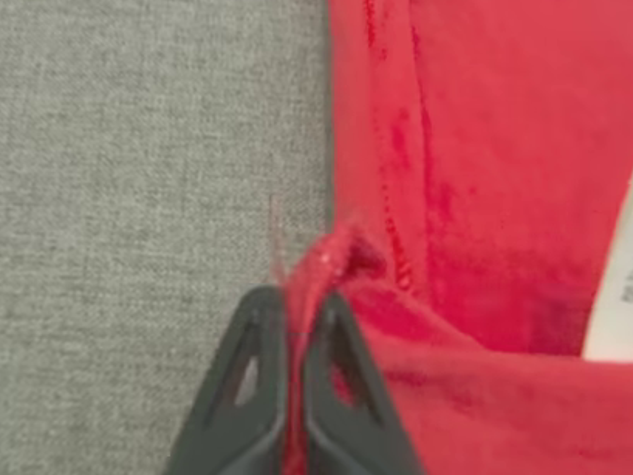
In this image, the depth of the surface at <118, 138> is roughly 15 cm.
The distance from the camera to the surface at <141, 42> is 17 cm.
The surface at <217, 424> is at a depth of 8 cm.
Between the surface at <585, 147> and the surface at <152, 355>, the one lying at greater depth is the surface at <585, 147>.
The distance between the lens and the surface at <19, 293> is 13 cm.
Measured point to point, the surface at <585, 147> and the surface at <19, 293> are 12 cm apart.
